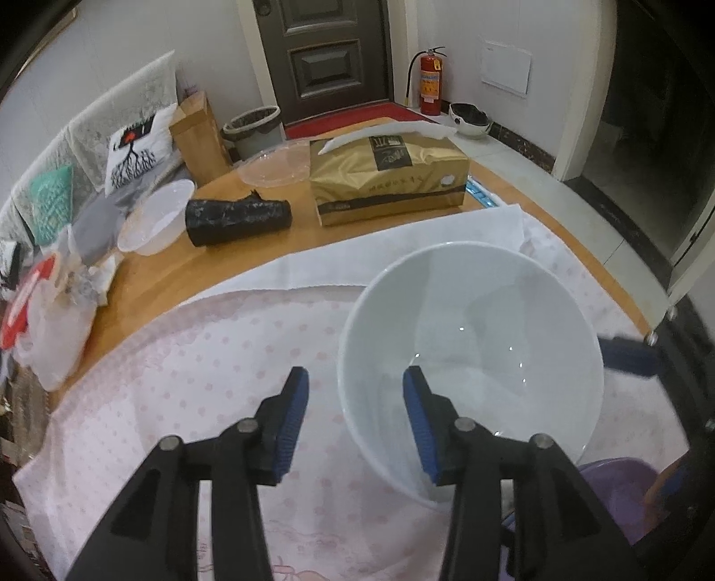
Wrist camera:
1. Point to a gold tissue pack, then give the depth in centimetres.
(389,178), 23.2 centimetres
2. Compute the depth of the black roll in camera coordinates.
Roughly 25.8 centimetres.
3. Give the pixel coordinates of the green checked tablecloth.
I don't see the green checked tablecloth anywhere in the frame.
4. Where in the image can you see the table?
(250,250)
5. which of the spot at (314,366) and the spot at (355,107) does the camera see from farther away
The spot at (355,107).
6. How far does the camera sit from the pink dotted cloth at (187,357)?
Roughly 21.1 centimetres.
